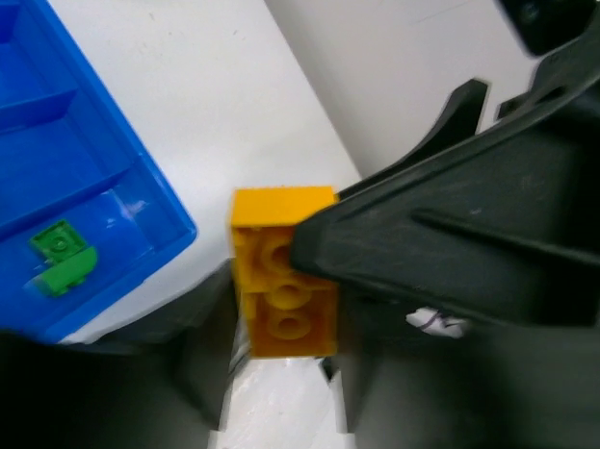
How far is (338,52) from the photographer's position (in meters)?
0.711

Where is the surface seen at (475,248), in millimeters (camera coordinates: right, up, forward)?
(46, -6, 99)

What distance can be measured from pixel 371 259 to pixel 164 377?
2.26 inches

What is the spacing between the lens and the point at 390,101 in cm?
70.2

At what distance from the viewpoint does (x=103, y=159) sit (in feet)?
1.241

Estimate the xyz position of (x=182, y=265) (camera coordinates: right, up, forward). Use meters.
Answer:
(-0.136, -0.048, 0.437)

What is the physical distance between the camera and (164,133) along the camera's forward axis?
1.533 feet

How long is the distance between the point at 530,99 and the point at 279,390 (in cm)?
45.6

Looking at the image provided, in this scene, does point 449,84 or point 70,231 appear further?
point 449,84

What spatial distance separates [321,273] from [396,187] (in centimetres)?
3.0

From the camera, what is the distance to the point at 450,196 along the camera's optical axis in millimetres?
100

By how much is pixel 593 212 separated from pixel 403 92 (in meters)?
0.642

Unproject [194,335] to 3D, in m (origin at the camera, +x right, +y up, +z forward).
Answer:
(-0.023, -0.024, 0.083)

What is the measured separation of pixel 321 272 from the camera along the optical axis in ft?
0.328

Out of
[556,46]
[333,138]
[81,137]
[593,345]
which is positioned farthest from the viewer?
[333,138]

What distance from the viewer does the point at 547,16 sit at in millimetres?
161

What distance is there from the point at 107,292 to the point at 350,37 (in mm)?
607

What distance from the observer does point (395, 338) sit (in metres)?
0.075

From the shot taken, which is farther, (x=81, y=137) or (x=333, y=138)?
(x=333, y=138)

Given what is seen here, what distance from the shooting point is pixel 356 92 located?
729 mm

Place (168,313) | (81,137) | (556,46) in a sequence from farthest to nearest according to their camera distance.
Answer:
(81,137) > (556,46) > (168,313)

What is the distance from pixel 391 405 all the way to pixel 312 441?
513mm

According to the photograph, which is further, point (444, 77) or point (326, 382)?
point (444, 77)
